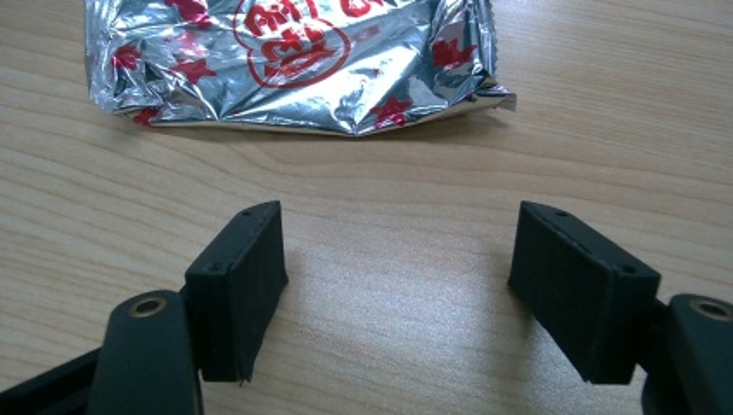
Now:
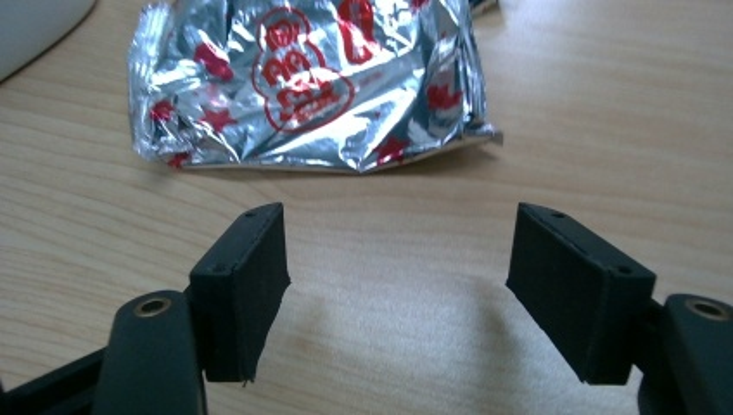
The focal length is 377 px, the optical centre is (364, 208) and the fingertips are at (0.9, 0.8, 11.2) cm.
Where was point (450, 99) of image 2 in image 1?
[459, 55]
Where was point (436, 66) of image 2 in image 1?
[443, 19]
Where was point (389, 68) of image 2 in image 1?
[390, 21]
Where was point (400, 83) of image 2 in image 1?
[401, 38]
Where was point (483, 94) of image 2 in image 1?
[494, 52]
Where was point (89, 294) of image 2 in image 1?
[35, 267]
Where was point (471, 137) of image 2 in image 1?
[482, 98]
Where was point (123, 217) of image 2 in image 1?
[79, 179]
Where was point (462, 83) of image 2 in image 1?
[473, 38]
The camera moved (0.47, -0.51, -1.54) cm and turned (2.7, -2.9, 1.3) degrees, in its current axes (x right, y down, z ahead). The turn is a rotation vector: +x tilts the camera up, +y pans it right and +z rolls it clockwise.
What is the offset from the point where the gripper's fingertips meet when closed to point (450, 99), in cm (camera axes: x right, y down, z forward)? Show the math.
In image 1: (459, 55)
Lens distortion: small
Corrected for the turn = (459, 55) rotated by (-2.7, 2.9, -1.3) degrees = (474, 71)
Parallax in y = 71 - 99 = -28 px
Pixels from centre = 71 - 208 = -137 px
Depth = (focal length * move down - pixels from centre * move ahead) / parallax = (377 * (-0.51) - (-137) * (-1.54)) / (-28) = (-192.27 - 210.98) / (-28) = -403.25 / (-28) = 14.4 cm
Right of the camera = (x - centre x) * depth / focal length = (450 - 364) * 14.4 / 377 = 3.3 cm
Down from the camera = (y - centre y) * depth / focal length = (99 - 208) * 14.4 / 377 = -4.2 cm
From the fingertips = (right, down, depth) - fingertips = (3.3, -4.2, 14.4) - (0.9, 0.8, 11.2) = (2.4, -5.0, 3.2) cm
Between the fingers? no
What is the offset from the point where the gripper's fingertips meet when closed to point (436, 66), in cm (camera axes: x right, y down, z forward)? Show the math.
In image 1: (443, 19)
Lens distortion: small
Corrected for the turn = (443, 19) rotated by (-2.7, 2.9, -1.3) degrees = (457, 37)
Parallax in y = 37 - 66 = -29 px
Pixels from centre = 37 - 208 = -171 px
Depth = (focal length * move down - pixels from centre * move ahead) / parallax = (377 * (-0.51) - (-171) * (-1.54)) / (-29) = (-192.27 - 263.34) / (-29) = -455.61 / (-29) = 15.7 cm
Right of the camera = (x - centre x) * depth / focal length = (436 - 364) * 15.7 / 377 = 3.0 cm
Down from the camera = (y - centre y) * depth / focal length = (66 - 208) * 15.7 / 377 = -5.9 cm
From the fingertips = (right, down, depth) - fingertips = (3.0, -5.9, 15.7) - (0.9, 0.8, 11.2) = (2.1, -6.7, 4.5) cm
Between the fingers? no
